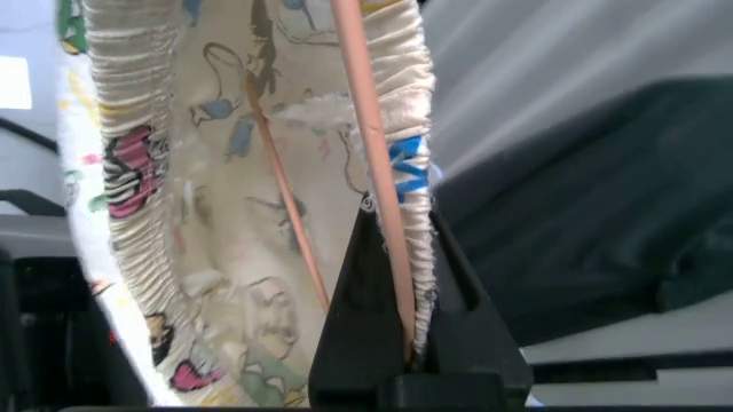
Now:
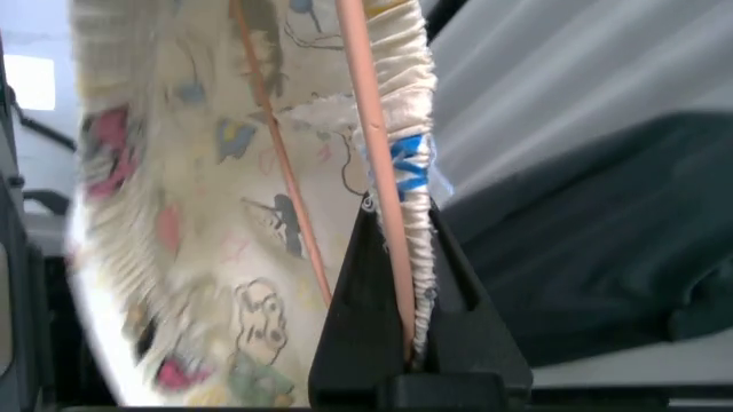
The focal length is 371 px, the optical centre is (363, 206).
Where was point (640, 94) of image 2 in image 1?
[627, 65]
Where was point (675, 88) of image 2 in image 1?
[661, 58]
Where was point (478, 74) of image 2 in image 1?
[464, 52]
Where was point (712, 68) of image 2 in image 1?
[699, 35]
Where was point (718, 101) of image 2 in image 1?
[705, 69]
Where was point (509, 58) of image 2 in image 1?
[494, 34]
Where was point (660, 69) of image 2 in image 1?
[646, 38]
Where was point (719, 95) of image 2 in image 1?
[706, 63]
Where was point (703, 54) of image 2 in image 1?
[690, 21]
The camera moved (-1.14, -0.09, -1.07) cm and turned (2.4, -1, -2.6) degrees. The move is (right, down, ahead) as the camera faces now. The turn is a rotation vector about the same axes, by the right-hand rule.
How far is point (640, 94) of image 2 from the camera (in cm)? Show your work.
Same point in image 1: (627, 65)
Lens distortion: small
With the camera's turn undone = (627, 65) rotated by (-2.4, 1, 2.6) degrees = (639, 93)
Disparity in x = 639 - 640 = -1 px, too small to triangulate
Depth by eye ≈ 96.0 cm
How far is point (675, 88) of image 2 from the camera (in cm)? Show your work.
Same point in image 1: (661, 58)
Lens distortion: small
With the camera's turn undone = (661, 58) rotated by (-2.4, 1, 2.6) degrees = (673, 87)
Disparity in x = 673 - 675 = -2 px, too small to triangulate
Depth by eye ≈ 90.2 cm
